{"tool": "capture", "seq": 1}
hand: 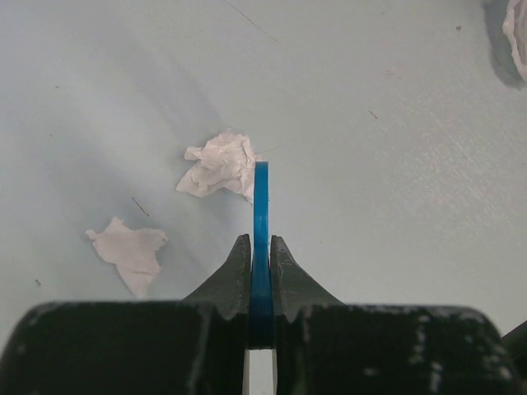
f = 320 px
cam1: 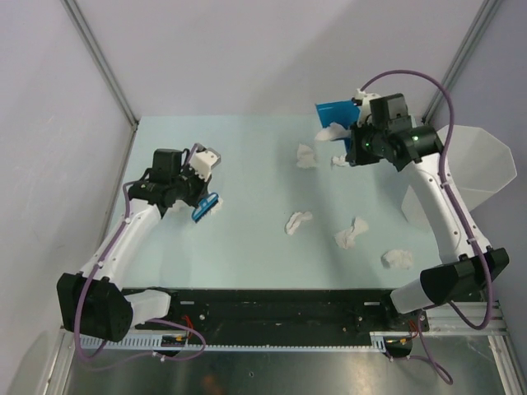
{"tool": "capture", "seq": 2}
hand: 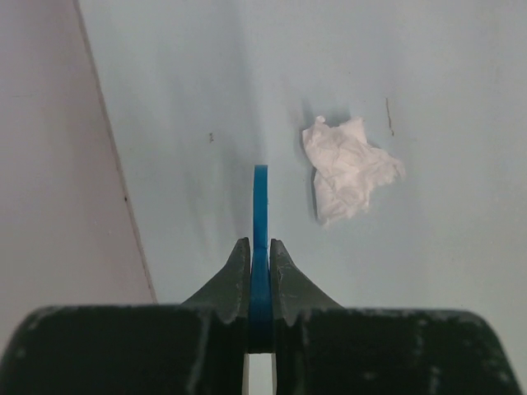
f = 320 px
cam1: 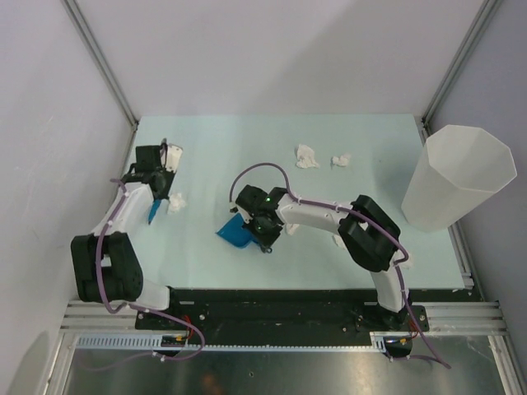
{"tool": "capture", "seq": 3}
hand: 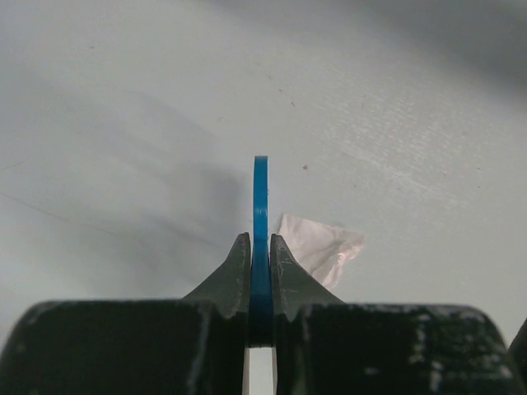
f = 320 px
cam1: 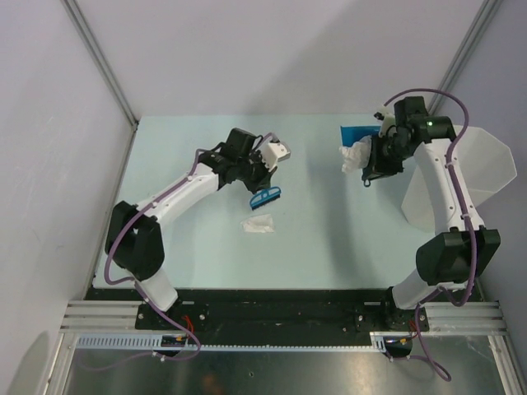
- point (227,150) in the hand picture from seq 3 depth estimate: 28.8 cm
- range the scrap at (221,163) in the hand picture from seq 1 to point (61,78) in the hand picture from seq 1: 18.0 cm
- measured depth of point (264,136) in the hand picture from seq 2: 25.0 cm
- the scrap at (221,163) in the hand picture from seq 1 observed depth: 30.7 cm
